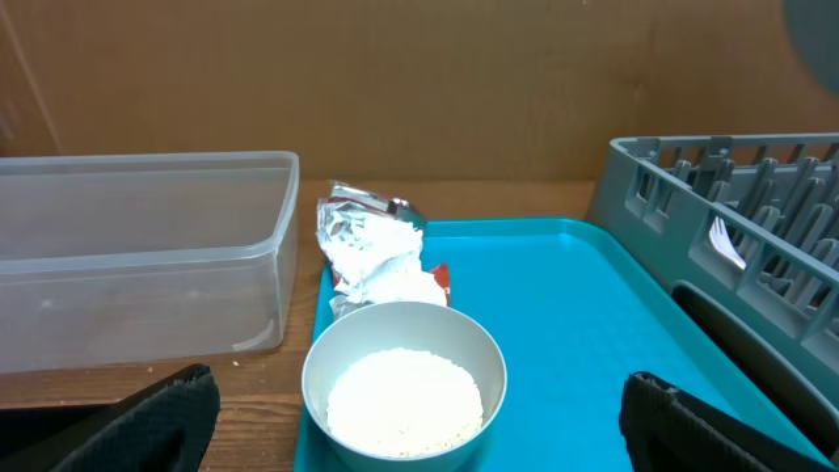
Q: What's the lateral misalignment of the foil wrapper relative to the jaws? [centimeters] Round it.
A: 5cm to the left or so.
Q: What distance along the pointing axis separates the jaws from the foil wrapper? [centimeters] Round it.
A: Approx. 28cm.
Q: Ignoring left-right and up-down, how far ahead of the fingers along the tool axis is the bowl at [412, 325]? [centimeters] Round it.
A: Looks like 17cm.
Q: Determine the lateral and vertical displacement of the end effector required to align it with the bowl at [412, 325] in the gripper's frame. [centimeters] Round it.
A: It's 1cm to the left and 12cm down.
